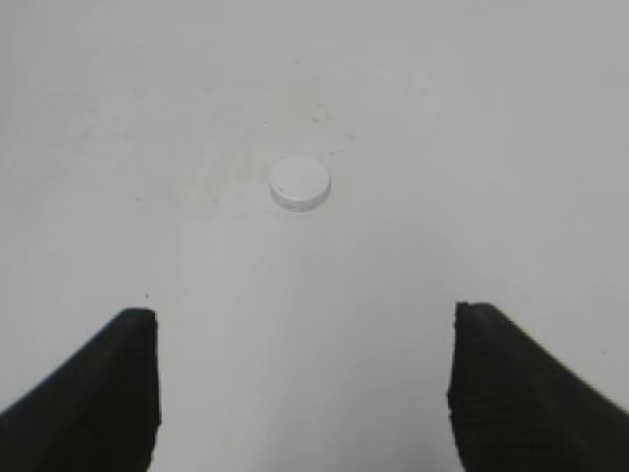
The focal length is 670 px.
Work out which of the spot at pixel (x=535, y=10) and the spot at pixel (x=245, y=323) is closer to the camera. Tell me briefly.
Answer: The closer one is the spot at pixel (x=245, y=323).
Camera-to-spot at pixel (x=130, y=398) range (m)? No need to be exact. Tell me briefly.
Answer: Roughly 0.10 m.
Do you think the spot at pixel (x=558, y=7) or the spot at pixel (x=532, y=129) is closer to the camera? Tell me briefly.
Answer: The spot at pixel (x=532, y=129) is nearer the lens.
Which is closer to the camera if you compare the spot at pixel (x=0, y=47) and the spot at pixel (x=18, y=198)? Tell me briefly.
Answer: Looks like the spot at pixel (x=18, y=198).
